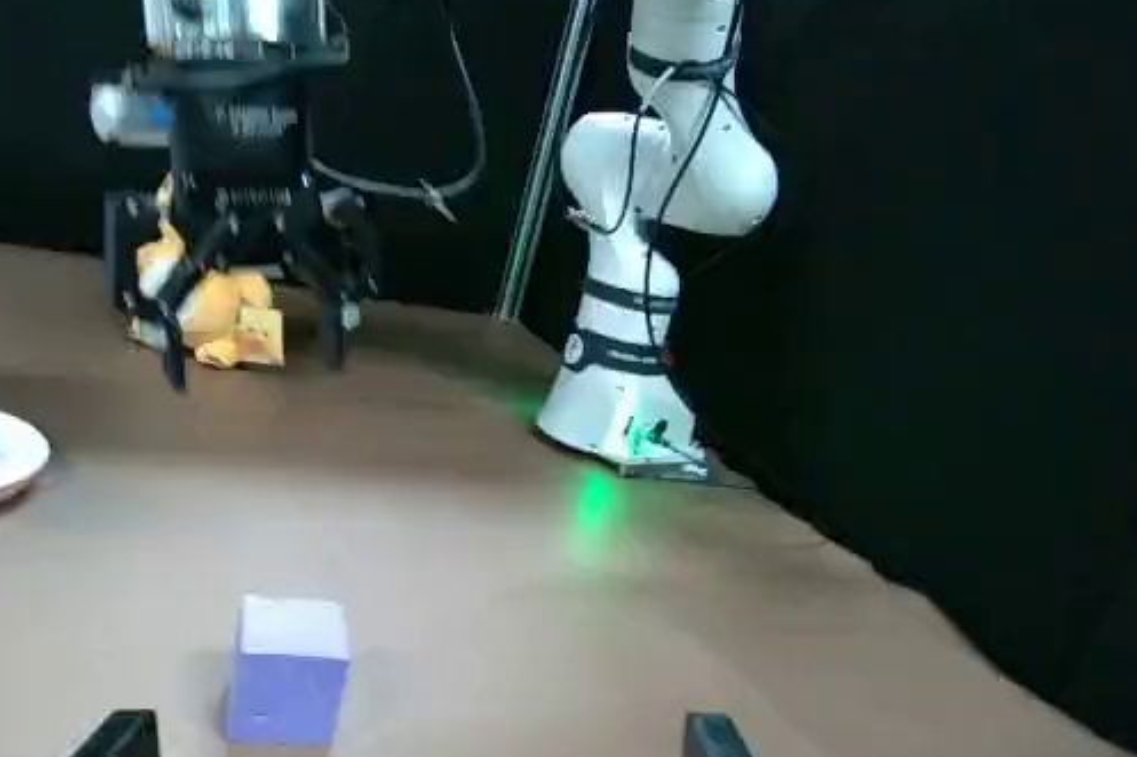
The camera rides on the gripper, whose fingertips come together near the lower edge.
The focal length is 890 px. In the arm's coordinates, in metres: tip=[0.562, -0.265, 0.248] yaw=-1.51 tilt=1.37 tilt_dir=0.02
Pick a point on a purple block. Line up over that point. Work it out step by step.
Purple block: at (289, 668)
Where the gripper would land: below the image
Gap right in the image ≈ -0.058 m
Gap up in the image ≈ 0.279 m
Image right, in the arm's axes = (cos(yaw), sin(yaw)) = (cos(-1.51), sin(-1.51)) = (0.061, -0.998)
Image up, in the arm's axes = (-sin(yaw), cos(yaw)) = (0.998, 0.061)
Move = gap right × image right + gap up × image up = -0.058 × (0.061, -0.998) + 0.279 × (0.998, 0.061) = (0.275, 0.075) m
Target = tip + move = (0.562, -0.265) + (0.275, 0.075) = (0.837, -0.190) m
Length of the move = √(0.275² + 0.075²) = 0.285 m
Lined up to begin with (within 0.02 m)? 0.285 ≥ 0.02, so no
